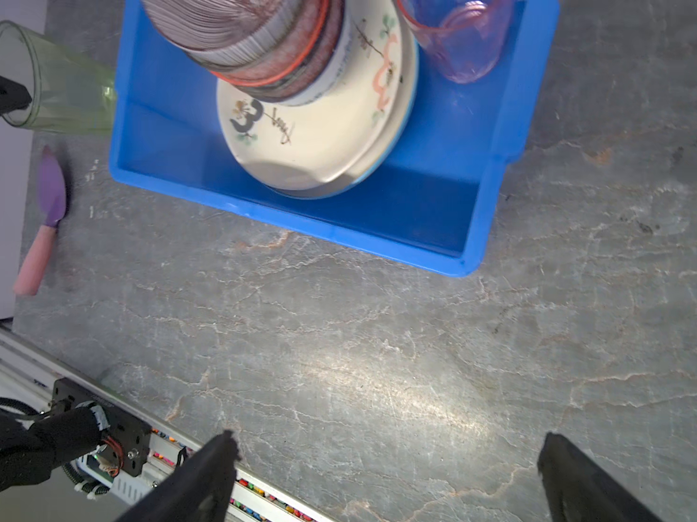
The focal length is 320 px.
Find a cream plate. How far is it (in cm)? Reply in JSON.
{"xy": [299, 146], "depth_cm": 31.2}
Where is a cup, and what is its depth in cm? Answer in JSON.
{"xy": [69, 85], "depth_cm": 31.5}
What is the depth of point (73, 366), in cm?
49.1
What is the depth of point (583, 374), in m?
0.27
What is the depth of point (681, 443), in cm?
25.3
